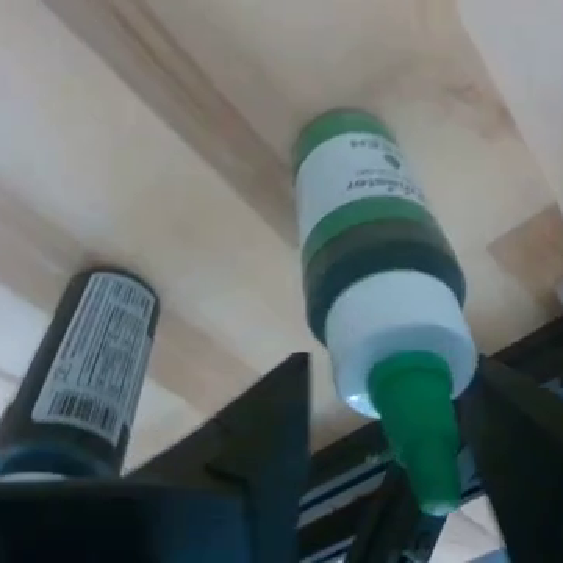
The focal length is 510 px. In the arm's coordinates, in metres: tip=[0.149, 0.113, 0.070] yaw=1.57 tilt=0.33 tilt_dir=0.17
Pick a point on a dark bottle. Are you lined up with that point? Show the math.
Dark bottle: pixel (72, 376)
Going straight down, the gripper lands at: (355, 184)
Gap right in the image ≈ -0.084 m
Gap up in the image ≈ -0.026 m
Image right, in the arm's axes = (cos(yaw), sin(yaw)) = (cos(1.57), sin(1.57)) = (0.001, 1.000)
Image up, in the arm's axes = (-sin(yaw), cos(yaw)) = (-1.000, 0.001)
Move = gap right × image right + gap up × image up = -0.084 × (0.001, 1.000) + (-0.026) × (-1.000, 0.001) = (0.026, -0.084) m
Target = tip + move = (0.149, 0.113) + (0.026, -0.084) = (0.175, 0.029) m
Distance to move = √(0.026² + (-0.084)²) = 0.088 m
Lined up (within 0.02 m)? 0.088 ≥ 0.02, so no
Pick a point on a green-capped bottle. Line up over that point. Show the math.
Green-capped bottle: pixel (376, 282)
Going straight down, the gripper lands at: (355, 184)
Gap right in the image ≈ -0.004 m
Gap up in the image ≈ 0.024 m, after correcting for the viewing angle (in raw pixels, the point is below the landing spot)
Image right, in the arm's axes = (cos(yaw), sin(yaw)) = (cos(1.57), sin(1.57)) = (0.001, 1.000)
Image up, in the arm's axes = (-sin(yaw), cos(yaw)) = (-1.000, 0.001)
Move = gap right × image right + gap up × image up = -0.004 × (0.001, 1.000) + 0.024 × (-1.000, 0.001) = (-0.024, -0.004) m
Target = tip + move = (0.149, 0.113) + (-0.024, -0.004) = (0.125, 0.109) m
Distance to move = √((-0.024)² + (-0.004)²) = 0.024 m
Lined up before the move (within 0.02 m)? 0.024 ≥ 0.02, so no
